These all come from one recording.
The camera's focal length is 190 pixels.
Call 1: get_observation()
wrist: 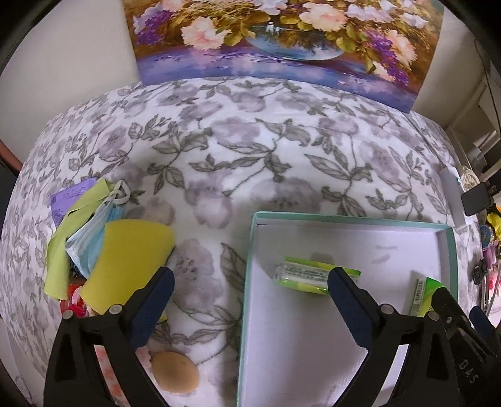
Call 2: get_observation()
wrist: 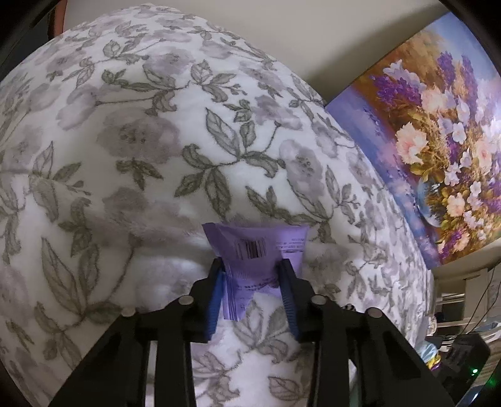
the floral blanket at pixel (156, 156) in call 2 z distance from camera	13.5 cm
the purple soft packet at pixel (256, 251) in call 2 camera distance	11.8 cm
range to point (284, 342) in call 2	14.4 cm
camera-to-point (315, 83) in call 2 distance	30.2 cm
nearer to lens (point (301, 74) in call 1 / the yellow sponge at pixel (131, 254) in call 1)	the yellow sponge at pixel (131, 254) in call 1
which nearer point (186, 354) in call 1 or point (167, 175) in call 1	point (186, 354) in call 1
